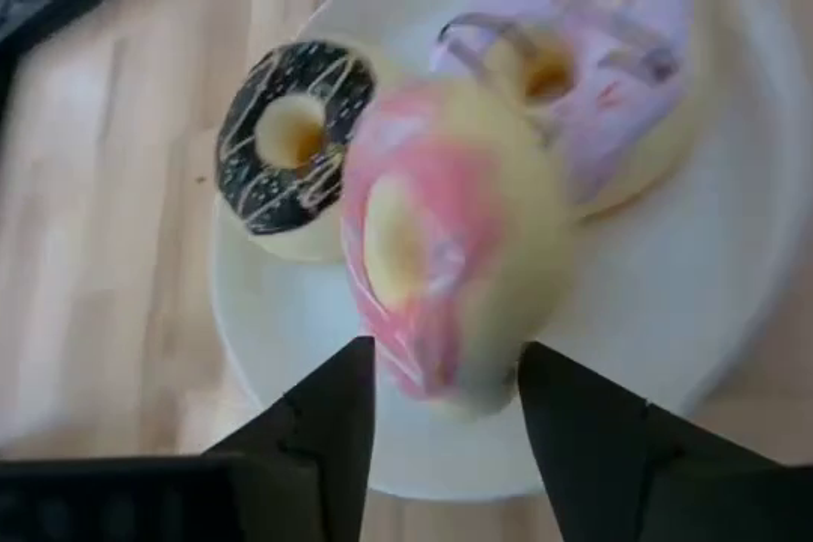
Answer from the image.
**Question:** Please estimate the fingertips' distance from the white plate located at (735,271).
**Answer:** 7 cm

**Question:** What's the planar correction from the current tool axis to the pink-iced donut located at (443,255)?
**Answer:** left 0 cm, up 3 cm

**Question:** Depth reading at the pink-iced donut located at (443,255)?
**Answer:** 9 cm

